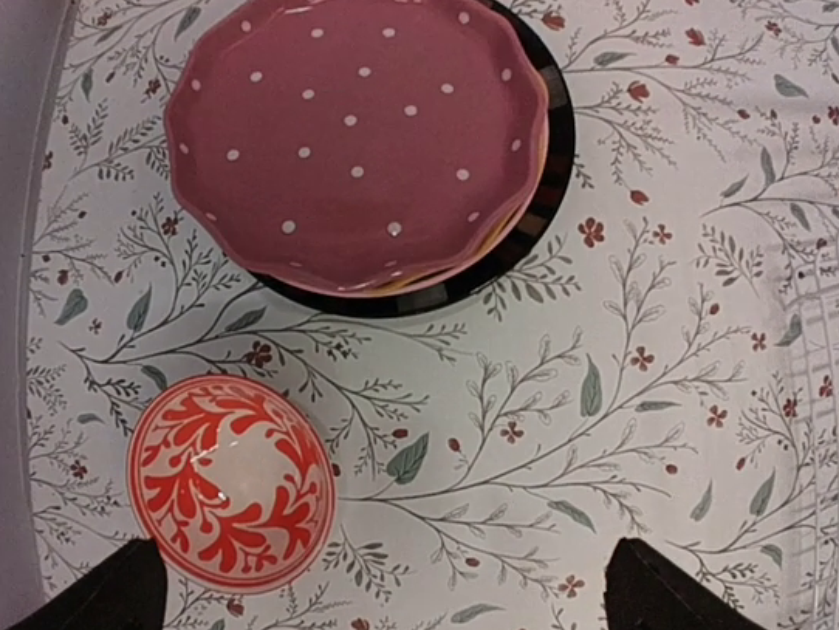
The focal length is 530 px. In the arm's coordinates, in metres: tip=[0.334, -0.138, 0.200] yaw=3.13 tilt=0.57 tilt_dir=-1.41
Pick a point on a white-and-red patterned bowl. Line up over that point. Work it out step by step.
White-and-red patterned bowl: pixel (228, 466)
Going straight down, the gripper lands at: (426, 441)
Gap right in the image ≈ -0.113 m
Gap up in the image ≈ -0.016 m
Image right, in the arm's axes = (cos(yaw), sin(yaw)) = (cos(3.13), sin(3.13)) = (-1.000, 0.012)
Image up, in the arm's axes = (-sin(yaw), cos(yaw)) = (-0.012, -1.000)
Move = gap right × image right + gap up × image up = -0.113 × (-1.000, 0.012) + (-0.016) × (-0.012, -1.000) = (0.113, 0.015) m
Goal = tip + move = (0.334, -0.138) + (0.113, 0.015) = (0.447, -0.123) m
Length of the move = √(0.113² + 0.015²) = 0.114 m
Lined up before moving (within 0.02 m)? 0.114 ≥ 0.02, so no
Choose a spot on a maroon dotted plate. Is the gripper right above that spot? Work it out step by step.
Maroon dotted plate: pixel (355, 118)
Going straight down, the gripper lands at: (426, 441)
Gap right in the image ≈ -0.031 m
Gap up in the image ≈ 0.168 m
Image right, in the arm's axes = (cos(yaw), sin(yaw)) = (cos(3.13), sin(3.13)) = (-1.000, 0.012)
Image up, in the arm's axes = (-sin(yaw), cos(yaw)) = (-0.012, -1.000)
Move = gap right × image right + gap up × image up = -0.031 × (-1.000, 0.012) + 0.168 × (-0.012, -1.000) = (0.029, -0.168) m
Goal = tip + move = (0.334, -0.138) + (0.029, -0.168) = (0.363, -0.306) m
Length of the move = √(0.029² + (-0.168)²) = 0.170 m
Lined up (within 0.02 m)? 0.170 ≥ 0.02, so no
